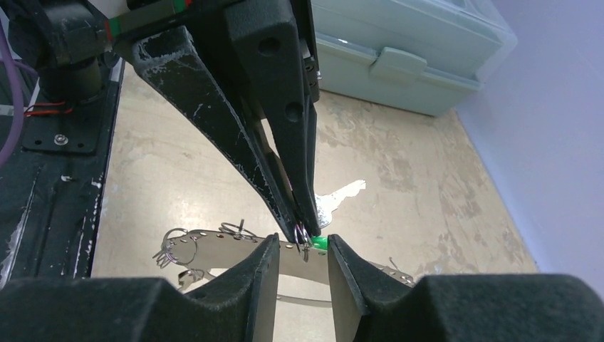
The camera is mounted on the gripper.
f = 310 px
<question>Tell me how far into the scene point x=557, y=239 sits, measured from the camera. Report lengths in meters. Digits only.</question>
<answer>0.575</answer>
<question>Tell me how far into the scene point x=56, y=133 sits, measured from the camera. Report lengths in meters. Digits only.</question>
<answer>0.367</answer>
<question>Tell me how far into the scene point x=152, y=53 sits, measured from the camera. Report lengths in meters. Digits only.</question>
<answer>0.100</answer>
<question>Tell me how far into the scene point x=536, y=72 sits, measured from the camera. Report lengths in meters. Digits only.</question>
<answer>0.625</answer>
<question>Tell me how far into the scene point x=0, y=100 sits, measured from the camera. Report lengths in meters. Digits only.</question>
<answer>0.365</answer>
